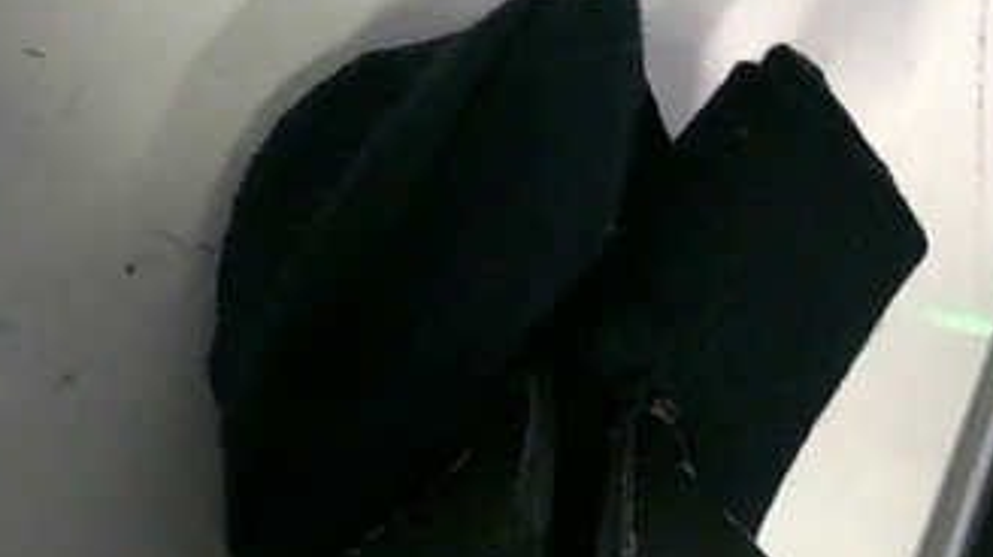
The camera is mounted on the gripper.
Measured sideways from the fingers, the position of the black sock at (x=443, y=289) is 1.5cm left.
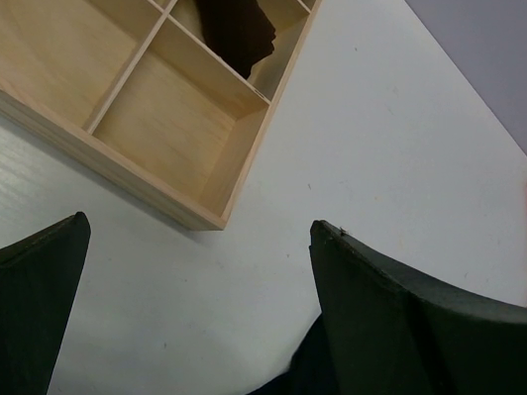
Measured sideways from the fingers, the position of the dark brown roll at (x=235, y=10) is 2.0cm right.
